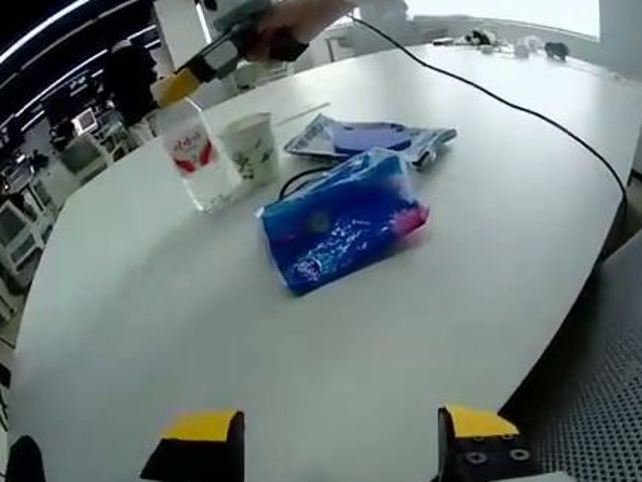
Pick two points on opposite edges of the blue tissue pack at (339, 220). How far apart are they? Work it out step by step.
Actual size ≈ 12.9 cm
Edges: (274, 257), (409, 183)
Size in pixels = √((409 − 274)² + (257 − 183)²) = 154 px
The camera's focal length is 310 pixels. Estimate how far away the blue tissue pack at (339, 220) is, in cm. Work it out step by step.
Distance from the camera = focal length × actual size ÷ size in pixels = 310 × 12.9 ÷ 154 = 26.0 cm
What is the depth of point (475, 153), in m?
0.341
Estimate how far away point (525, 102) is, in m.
0.466
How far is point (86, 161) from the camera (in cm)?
192.8
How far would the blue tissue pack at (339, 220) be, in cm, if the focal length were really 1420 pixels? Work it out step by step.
Distance from the camera = focal length × actual size ÷ size in pixels = 1420 × 12.9 ÷ 154 = 118.9 cm
